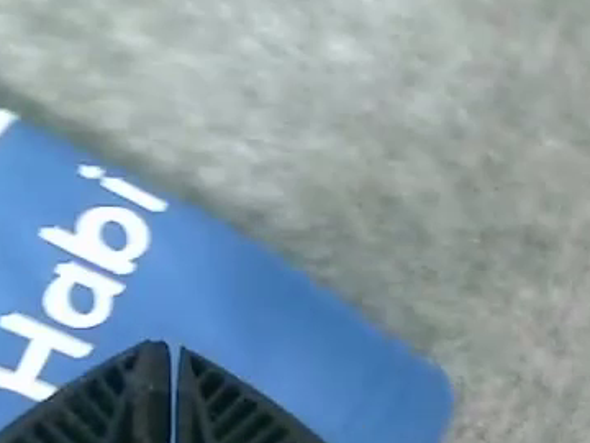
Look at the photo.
Operator: The spot at [51, 332] is how far from the white lettering at [66, 296]? Measure in millimeters. A rough figure will do. Just the number.
Robot: 9
Operator: depth of the white lettering at [66, 296]
Measure in millimeters. A rough figure will do. Just the number.
Robot: 161
Operator: what depth is the spot at [200, 297] at
Measure in millimeters. A rough figure will do. Just the number.
Robot: 166
Operator: Depth-wise, which is further back, the spot at [541, 401] or the spot at [51, 332]?
Robot: spot at [541, 401]
Operator: I want to know how far the spot at [13, 333] is from the camera. Measure in millimeters. A rough figure will do. Just the number.
Robot: 160
Operator: From this vantage point, how far off is the spot at [484, 130]? Measure in millimeters. A rough figure will do. Just the number.
Robot: 175
